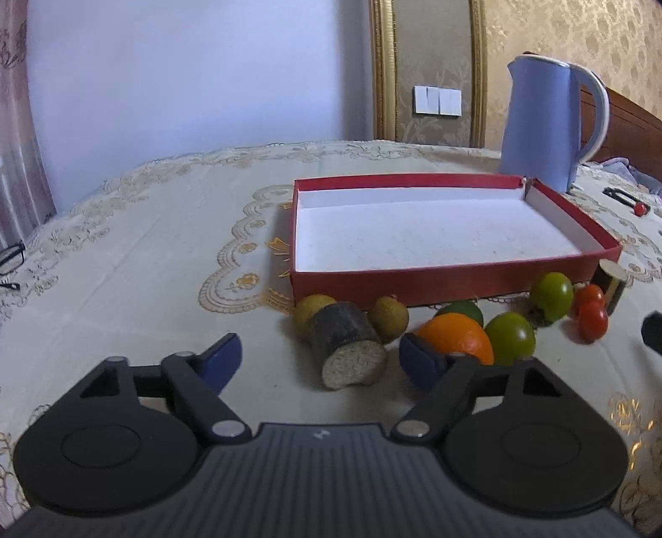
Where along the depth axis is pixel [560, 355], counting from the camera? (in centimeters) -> The depth is 16.4 cm.
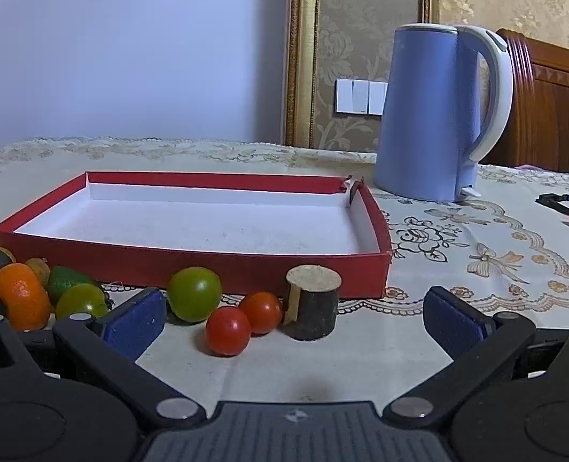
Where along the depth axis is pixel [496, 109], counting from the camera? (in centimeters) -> The depth is 41.3 cm.
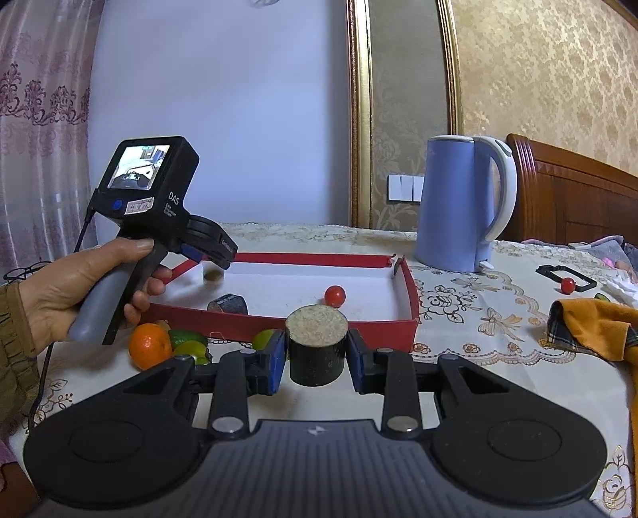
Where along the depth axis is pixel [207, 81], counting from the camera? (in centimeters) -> The depth is 98.7 cm.
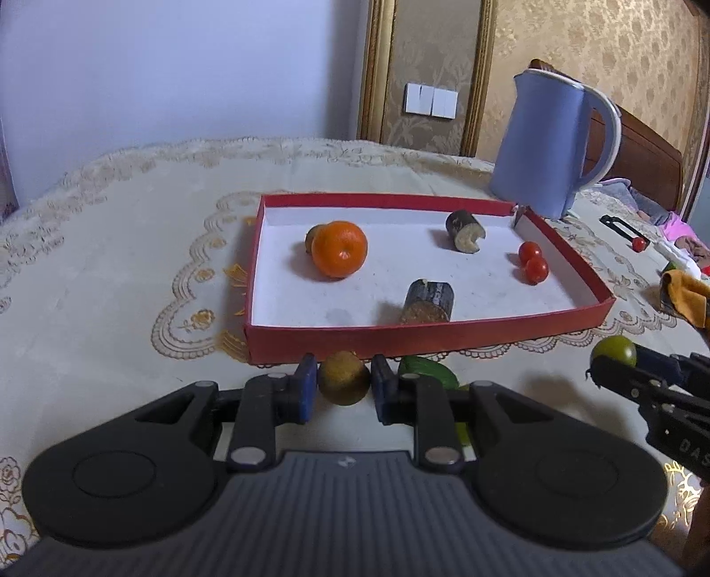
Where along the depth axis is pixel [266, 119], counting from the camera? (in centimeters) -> The depth is 88.5 cm.
